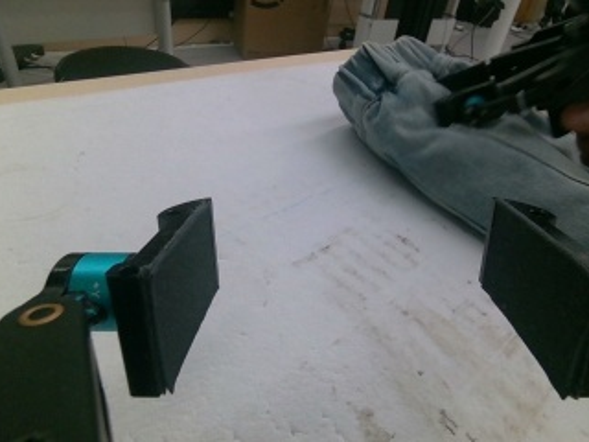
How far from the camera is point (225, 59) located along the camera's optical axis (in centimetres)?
238.7

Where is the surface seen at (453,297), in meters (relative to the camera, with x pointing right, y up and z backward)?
(0.082, -0.039, -0.202)

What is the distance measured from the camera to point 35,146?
0.264m

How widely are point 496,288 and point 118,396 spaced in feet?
0.433

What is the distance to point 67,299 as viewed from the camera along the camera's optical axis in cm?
6.9

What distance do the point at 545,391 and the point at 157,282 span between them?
17.3 centimetres

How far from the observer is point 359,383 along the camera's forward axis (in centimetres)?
15.9

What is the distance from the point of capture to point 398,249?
22.6 centimetres

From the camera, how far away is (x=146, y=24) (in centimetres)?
169.2

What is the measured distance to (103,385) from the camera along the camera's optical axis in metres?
0.149

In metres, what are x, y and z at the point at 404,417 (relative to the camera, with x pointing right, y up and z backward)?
(0.042, -0.075, -0.151)

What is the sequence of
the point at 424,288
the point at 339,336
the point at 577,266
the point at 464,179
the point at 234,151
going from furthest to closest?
the point at 234,151 → the point at 464,179 → the point at 424,288 → the point at 339,336 → the point at 577,266

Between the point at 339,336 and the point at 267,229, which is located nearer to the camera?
the point at 339,336

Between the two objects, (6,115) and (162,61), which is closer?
(6,115)

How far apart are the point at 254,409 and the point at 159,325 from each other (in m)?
0.089

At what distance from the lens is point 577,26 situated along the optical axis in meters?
0.229

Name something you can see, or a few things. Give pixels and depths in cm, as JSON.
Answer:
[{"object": "shorts", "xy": [440, 150], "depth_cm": 24.6}]

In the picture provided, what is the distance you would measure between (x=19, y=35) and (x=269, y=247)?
1715 mm
